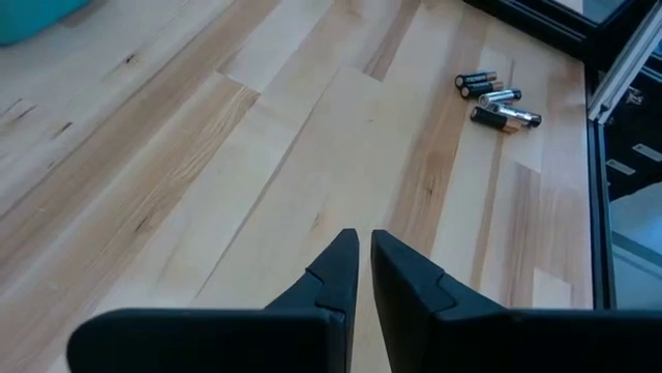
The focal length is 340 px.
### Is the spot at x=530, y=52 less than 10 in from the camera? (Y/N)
N

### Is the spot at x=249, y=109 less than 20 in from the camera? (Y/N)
Y

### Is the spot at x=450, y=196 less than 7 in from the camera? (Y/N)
N

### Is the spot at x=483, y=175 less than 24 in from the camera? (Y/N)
Y

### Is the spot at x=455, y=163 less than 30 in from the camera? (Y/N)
Y

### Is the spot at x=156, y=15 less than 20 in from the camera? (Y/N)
Y

